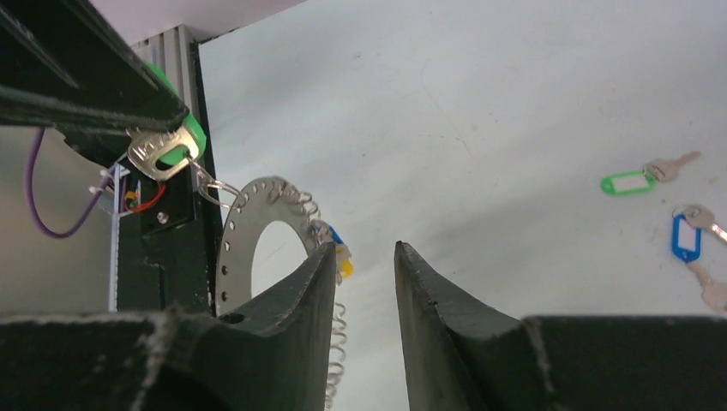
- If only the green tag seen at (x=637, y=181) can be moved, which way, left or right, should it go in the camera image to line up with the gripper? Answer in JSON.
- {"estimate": "left"}
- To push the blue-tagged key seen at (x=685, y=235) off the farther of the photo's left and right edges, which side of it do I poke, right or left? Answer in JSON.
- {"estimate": "right"}
